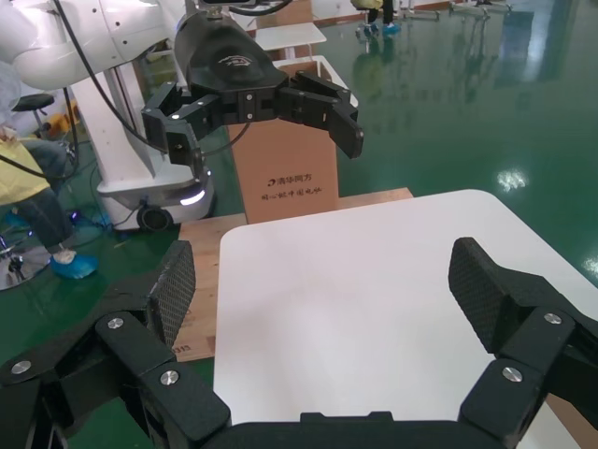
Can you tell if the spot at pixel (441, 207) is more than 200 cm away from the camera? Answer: No
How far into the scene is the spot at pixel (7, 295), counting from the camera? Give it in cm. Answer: About 208.8 cm
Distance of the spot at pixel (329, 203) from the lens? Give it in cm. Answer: About 169.9 cm
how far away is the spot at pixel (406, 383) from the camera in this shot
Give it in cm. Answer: About 50.6 cm
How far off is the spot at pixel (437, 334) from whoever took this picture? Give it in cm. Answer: About 56.8 cm
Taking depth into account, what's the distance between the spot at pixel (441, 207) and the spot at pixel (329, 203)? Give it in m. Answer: About 0.878 m
